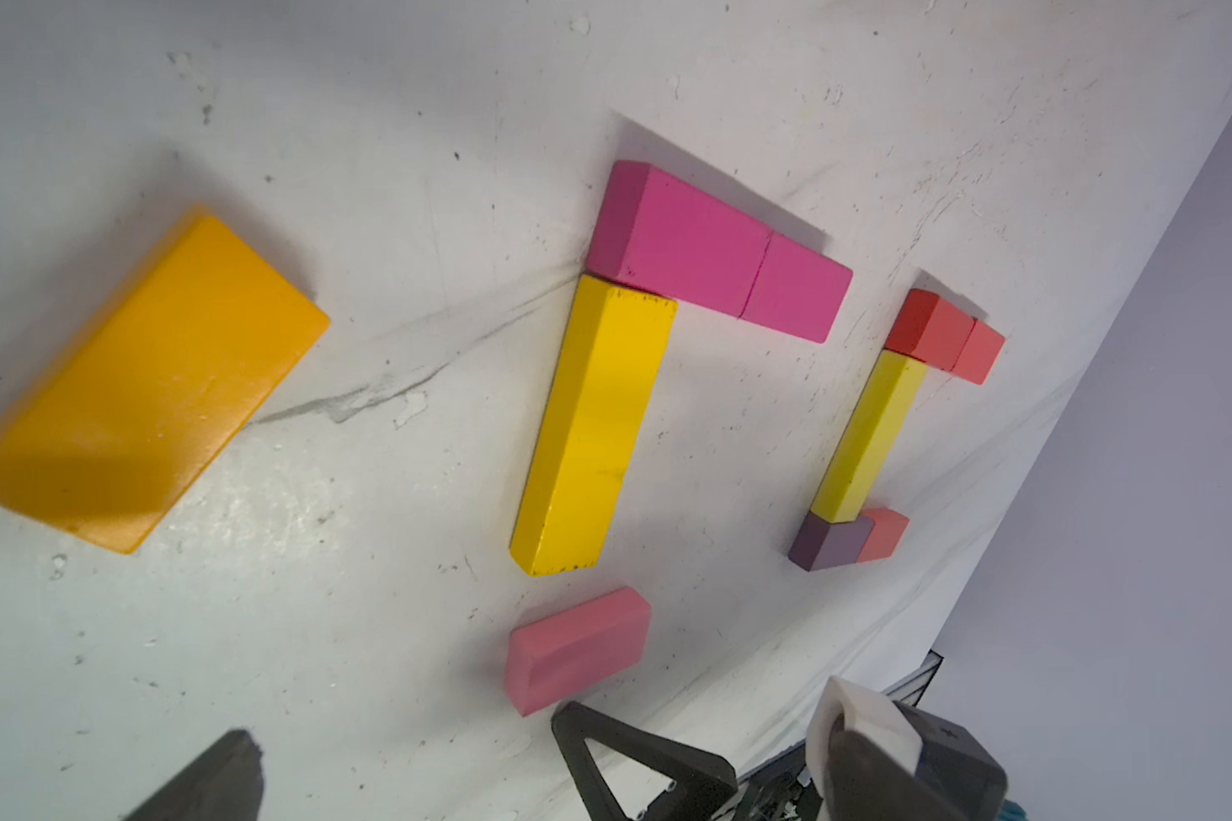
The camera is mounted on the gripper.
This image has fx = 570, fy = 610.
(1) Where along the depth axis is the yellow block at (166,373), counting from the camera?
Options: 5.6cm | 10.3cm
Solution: 10.3cm
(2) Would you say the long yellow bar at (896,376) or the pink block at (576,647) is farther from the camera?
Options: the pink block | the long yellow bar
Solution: the long yellow bar
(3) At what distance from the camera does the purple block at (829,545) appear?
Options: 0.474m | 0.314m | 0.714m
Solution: 0.314m
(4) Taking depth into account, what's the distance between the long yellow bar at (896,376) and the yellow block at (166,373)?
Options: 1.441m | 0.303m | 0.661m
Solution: 0.303m
